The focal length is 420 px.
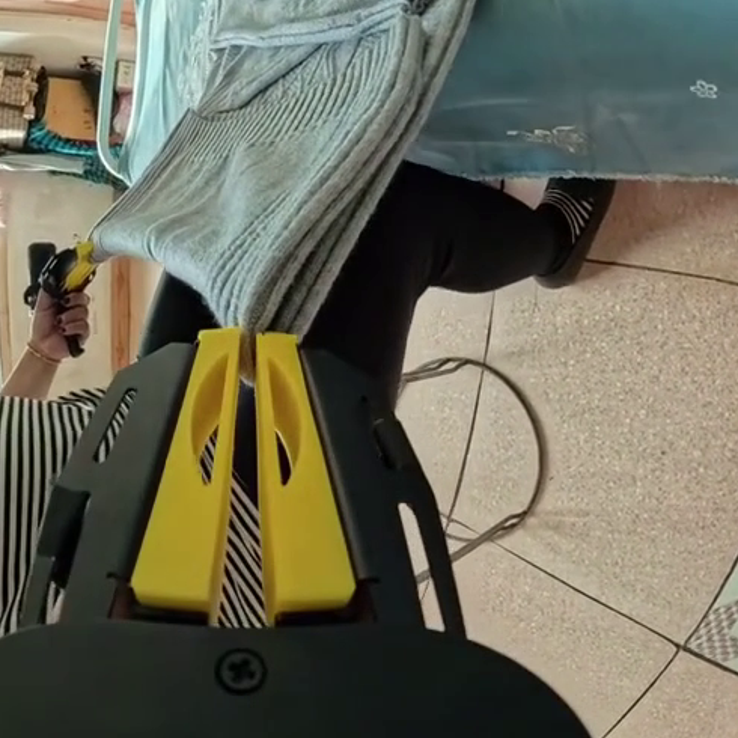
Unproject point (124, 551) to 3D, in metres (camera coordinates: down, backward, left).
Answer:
(0.031, -0.056, 0.037)

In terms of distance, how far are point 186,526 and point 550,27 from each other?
0.37 m

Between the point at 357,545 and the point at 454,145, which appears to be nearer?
the point at 357,545

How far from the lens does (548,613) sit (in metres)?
0.84

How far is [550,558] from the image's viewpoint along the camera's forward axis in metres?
0.84

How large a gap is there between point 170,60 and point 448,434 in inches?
41.97

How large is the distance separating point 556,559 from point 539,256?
1.998 feet

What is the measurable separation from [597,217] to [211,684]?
0.83 m

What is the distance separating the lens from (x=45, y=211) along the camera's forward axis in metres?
2.25

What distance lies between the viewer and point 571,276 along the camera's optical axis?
73.2 centimetres

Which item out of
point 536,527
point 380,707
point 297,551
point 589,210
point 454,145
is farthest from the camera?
point 536,527

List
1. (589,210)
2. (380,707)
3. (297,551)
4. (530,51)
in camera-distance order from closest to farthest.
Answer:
(380,707)
(297,551)
(530,51)
(589,210)

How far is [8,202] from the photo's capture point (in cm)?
201.7

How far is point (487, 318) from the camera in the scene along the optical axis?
900 mm

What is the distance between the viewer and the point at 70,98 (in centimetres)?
170.0

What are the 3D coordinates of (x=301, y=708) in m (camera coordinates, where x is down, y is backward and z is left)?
(0.043, -0.043, 0.005)

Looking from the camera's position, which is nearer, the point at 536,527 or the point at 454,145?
the point at 454,145

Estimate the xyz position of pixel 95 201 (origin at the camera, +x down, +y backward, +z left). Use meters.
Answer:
(-1.272, -2.504, 1.969)

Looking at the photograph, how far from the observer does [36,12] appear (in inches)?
45.24

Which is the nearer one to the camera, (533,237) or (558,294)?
(533,237)

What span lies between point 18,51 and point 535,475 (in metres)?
2.92

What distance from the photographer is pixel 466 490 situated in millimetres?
984

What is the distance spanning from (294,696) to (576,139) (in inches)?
19.87
